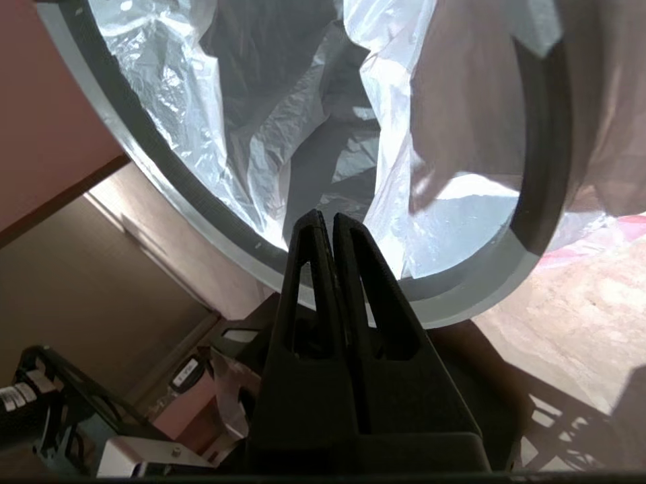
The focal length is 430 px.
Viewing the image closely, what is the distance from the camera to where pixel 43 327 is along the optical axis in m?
1.248

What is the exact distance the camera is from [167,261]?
137.4cm

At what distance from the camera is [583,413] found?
0.620 m

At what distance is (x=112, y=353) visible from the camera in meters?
1.289

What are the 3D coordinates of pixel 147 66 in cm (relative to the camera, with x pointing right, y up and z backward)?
(-9.5, 9.4, -22.8)

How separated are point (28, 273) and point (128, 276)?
29.2 centimetres

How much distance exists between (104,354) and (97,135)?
82.8cm

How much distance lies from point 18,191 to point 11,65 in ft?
0.598

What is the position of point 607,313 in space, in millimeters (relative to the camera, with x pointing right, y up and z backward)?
(308, -78, -489)

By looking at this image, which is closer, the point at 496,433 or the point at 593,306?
the point at 593,306

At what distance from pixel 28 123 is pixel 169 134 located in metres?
0.497

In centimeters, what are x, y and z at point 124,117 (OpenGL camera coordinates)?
(-11.3, 7.1, -24.1)

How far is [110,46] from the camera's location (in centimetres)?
22.3

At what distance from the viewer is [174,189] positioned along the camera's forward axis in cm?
26.0

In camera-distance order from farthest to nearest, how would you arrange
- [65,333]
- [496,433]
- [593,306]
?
1. [65,333]
2. [496,433]
3. [593,306]

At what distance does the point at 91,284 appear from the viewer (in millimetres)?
1351

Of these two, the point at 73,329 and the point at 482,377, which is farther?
the point at 73,329

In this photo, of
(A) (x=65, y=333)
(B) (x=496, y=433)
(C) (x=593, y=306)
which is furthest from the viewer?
(A) (x=65, y=333)

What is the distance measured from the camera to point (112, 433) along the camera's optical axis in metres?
0.541

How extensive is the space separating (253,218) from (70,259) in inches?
53.10

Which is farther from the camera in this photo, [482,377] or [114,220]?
[114,220]

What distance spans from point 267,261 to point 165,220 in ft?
3.218

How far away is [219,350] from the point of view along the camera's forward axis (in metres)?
0.657
